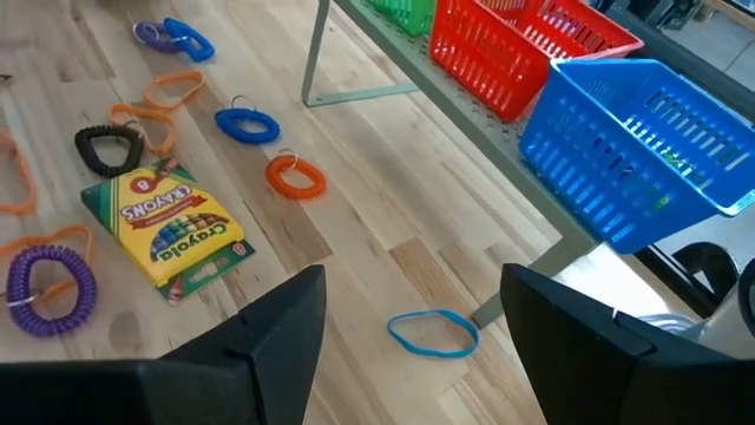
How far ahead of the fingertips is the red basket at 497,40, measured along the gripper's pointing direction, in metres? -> 0.178
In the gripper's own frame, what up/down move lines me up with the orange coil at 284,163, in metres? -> down 0.030
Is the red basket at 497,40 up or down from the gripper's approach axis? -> up
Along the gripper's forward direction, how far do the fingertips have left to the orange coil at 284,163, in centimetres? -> 26.5
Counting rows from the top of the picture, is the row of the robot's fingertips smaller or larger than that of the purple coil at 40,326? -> Smaller.
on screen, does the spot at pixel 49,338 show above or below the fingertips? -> Below.
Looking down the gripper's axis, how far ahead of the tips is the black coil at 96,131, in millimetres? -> 228
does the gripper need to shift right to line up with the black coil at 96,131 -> No.
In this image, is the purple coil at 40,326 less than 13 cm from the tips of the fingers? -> No.
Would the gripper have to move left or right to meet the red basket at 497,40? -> right
